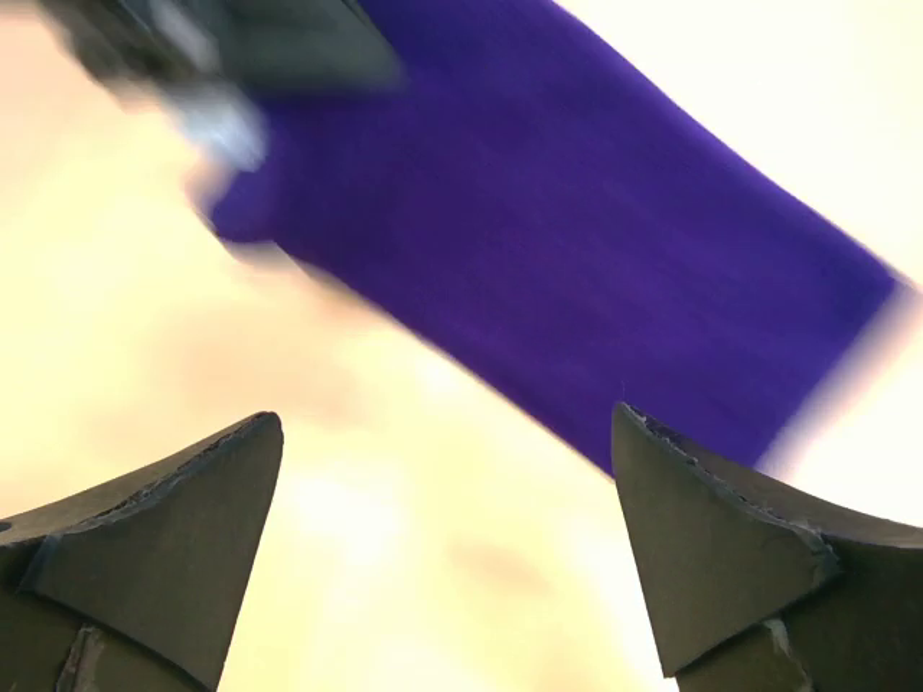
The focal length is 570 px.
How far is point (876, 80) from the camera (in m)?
0.270
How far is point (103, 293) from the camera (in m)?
0.303
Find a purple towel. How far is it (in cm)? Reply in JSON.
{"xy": [563, 245], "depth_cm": 26.2}
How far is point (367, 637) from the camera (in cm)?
26.8
